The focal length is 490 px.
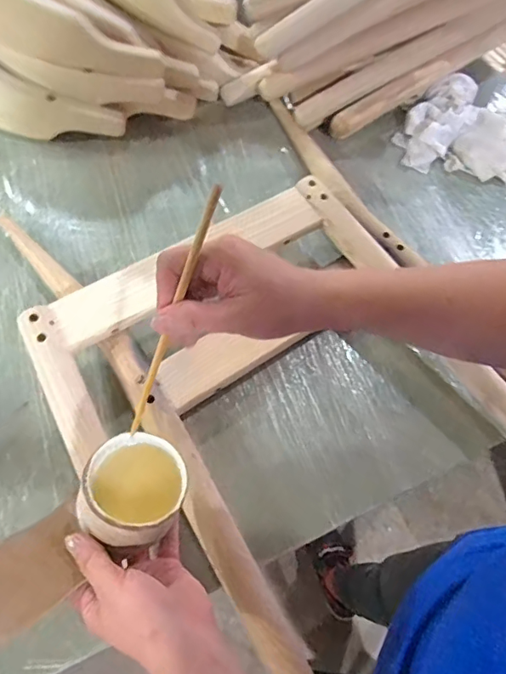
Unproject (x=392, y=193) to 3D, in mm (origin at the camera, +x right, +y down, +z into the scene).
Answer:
(200, -206, 686)

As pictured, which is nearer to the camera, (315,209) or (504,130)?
(315,209)

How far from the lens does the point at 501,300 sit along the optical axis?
1.115 ft

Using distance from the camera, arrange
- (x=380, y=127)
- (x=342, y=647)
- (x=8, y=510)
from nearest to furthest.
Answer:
(x=8, y=510) → (x=380, y=127) → (x=342, y=647)

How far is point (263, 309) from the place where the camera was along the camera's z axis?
1.025ft

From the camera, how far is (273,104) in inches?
28.69

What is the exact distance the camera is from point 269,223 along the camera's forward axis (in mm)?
593

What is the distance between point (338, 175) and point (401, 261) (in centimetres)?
16.2

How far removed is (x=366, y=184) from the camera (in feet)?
2.275

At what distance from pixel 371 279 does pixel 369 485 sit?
0.275 metres

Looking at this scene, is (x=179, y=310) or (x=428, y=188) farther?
(x=428, y=188)

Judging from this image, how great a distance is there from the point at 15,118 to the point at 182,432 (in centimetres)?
51.3

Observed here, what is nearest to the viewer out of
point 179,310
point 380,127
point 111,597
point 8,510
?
point 179,310

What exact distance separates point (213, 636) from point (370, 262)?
0.414 meters

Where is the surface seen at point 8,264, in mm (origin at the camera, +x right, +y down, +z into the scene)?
(-305, -91, 615)

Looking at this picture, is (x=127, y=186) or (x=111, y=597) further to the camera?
(x=127, y=186)

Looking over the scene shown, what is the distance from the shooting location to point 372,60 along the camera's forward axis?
74.7 cm

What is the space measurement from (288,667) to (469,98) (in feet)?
2.495

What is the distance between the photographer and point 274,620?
1.402ft

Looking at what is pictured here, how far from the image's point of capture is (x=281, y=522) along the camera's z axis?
502 millimetres

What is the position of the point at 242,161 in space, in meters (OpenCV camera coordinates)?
(-0.015, -0.257, 0.703)

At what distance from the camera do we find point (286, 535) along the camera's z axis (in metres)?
0.497

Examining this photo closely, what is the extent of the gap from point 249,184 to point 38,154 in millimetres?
305
